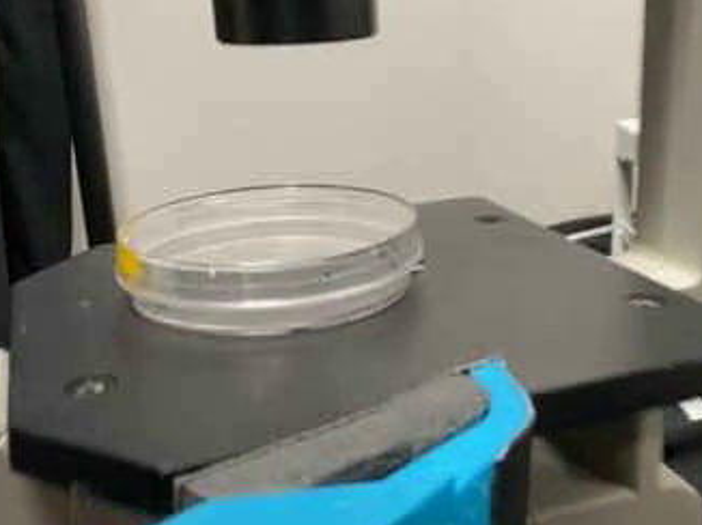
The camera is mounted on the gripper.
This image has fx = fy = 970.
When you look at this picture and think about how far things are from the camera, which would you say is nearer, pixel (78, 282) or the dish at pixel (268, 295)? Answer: the dish at pixel (268, 295)
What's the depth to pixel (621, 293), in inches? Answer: 11.0 inches
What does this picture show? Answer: A clear round dish sits on a black platform beneath a dark cylinder, with a blue and grey gripper part in the foreground.
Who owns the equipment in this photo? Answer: Can't tell from the photo.
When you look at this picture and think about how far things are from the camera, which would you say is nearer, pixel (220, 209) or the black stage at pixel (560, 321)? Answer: the black stage at pixel (560, 321)
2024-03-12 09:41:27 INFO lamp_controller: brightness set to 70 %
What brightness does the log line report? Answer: The log line reports a brightness of 70 %.
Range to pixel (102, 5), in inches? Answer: 34.3 inches
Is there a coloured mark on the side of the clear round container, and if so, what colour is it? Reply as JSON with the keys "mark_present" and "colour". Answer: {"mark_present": true, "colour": "yellow"}
